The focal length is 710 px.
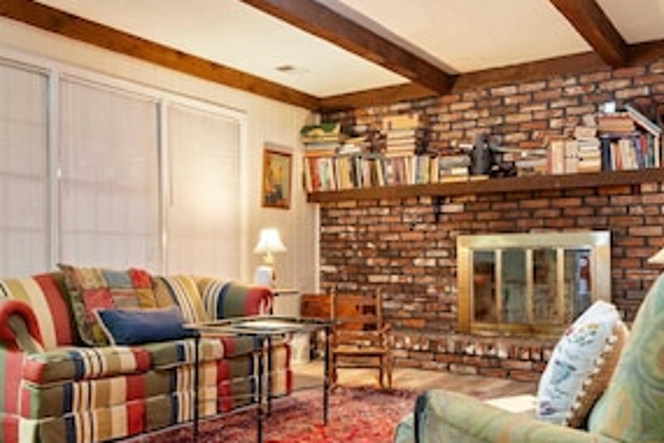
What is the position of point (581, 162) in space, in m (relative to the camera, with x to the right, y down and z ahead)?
(1.78, -0.42, 5.64)

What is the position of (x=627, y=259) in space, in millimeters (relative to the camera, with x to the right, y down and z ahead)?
(2100, 294, 5605)

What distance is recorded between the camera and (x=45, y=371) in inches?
118

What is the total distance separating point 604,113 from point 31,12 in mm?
4122

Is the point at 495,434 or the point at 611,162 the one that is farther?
the point at 611,162

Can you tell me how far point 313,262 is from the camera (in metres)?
6.94

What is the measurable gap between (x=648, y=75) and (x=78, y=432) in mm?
4683

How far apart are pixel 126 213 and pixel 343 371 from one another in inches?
85.3

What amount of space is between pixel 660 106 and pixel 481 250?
161cm

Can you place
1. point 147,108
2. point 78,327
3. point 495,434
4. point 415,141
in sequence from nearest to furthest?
point 495,434 < point 78,327 < point 147,108 < point 415,141

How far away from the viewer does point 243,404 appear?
4159 mm

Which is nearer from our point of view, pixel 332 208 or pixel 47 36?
pixel 47 36

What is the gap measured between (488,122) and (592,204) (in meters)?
1.05

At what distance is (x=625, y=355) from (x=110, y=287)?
319 cm

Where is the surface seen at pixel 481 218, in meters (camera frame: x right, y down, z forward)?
(1.18, -0.02, 6.13)

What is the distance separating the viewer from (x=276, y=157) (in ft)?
21.2

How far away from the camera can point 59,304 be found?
385 cm

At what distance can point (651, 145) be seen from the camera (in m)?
5.43

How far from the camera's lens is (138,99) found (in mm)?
5006

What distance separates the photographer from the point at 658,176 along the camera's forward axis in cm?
538

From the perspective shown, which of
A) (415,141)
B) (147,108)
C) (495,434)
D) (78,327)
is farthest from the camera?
(415,141)

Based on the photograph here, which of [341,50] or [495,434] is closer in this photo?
[495,434]

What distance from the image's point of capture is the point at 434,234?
6.32m
